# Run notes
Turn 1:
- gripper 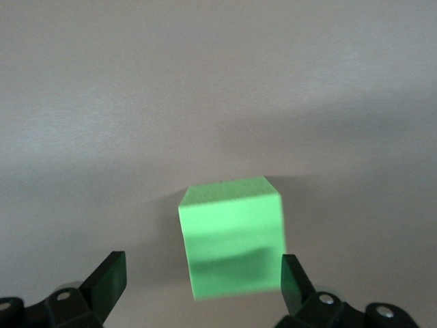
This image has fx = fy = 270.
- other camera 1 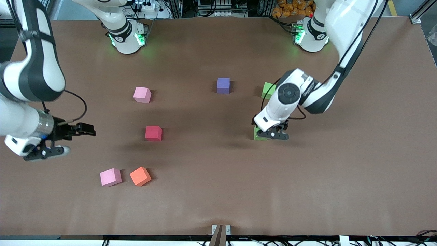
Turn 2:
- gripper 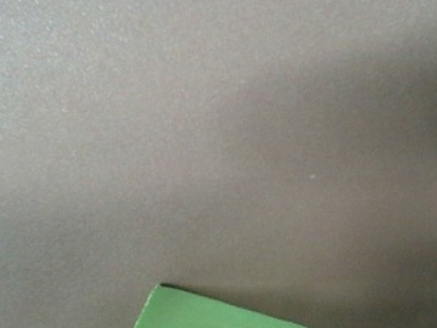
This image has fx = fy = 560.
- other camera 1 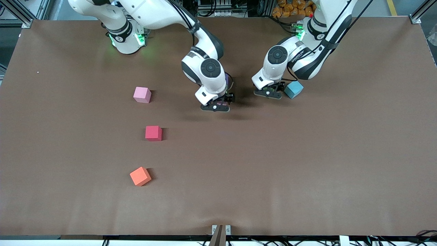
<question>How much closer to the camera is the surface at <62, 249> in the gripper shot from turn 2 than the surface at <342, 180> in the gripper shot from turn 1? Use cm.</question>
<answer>4.1 cm</answer>
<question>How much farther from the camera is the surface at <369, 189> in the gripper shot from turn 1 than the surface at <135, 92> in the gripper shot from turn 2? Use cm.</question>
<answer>5.2 cm</answer>
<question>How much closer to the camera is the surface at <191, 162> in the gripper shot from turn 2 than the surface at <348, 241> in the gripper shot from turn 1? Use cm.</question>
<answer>5.7 cm</answer>
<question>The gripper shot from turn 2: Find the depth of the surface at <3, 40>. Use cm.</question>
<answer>about 16.2 cm</answer>
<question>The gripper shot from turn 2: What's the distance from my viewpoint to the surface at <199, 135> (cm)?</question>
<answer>about 16.1 cm</answer>
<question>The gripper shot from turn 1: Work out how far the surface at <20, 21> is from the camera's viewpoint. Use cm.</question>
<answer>about 19.3 cm</answer>
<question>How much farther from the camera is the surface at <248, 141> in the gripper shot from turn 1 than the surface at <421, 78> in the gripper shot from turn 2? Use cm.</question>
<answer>5.5 cm</answer>
